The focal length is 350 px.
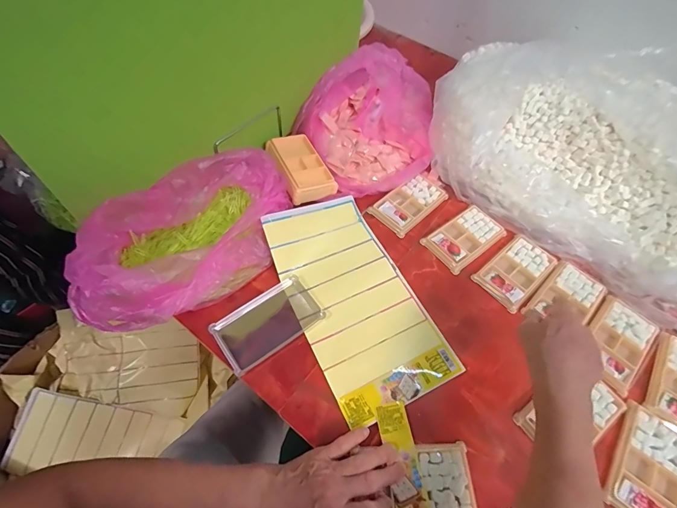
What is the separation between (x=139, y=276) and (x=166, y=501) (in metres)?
0.25

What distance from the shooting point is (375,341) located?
494 mm

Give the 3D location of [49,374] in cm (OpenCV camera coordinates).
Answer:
(-71.2, 29.6, 86.0)

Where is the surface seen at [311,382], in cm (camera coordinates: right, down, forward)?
(-3.5, 16.9, 46.0)

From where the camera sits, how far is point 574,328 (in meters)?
0.37

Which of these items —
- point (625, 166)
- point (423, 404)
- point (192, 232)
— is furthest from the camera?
point (625, 166)

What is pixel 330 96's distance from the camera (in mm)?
678

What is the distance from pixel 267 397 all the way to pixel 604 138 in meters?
0.71

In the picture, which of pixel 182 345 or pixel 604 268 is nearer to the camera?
pixel 604 268

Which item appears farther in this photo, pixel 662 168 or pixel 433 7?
pixel 433 7

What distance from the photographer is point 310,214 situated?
579mm

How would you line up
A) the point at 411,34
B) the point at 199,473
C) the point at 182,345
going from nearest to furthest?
the point at 199,473, the point at 182,345, the point at 411,34

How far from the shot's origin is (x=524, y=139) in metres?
0.64

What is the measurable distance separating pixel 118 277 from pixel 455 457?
46.6 centimetres

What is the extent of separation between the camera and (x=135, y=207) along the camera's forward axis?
49.9 cm

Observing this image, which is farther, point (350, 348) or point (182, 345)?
point (182, 345)

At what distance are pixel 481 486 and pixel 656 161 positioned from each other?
59.2 cm

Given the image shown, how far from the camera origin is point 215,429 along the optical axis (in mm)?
566

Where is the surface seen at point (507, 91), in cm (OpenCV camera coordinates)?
(30.5, -29.3, 63.0)

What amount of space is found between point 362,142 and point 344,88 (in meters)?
0.12

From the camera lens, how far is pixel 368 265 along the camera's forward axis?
0.56m

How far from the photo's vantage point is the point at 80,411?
78.8 centimetres

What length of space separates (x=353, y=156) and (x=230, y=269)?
32.1 centimetres
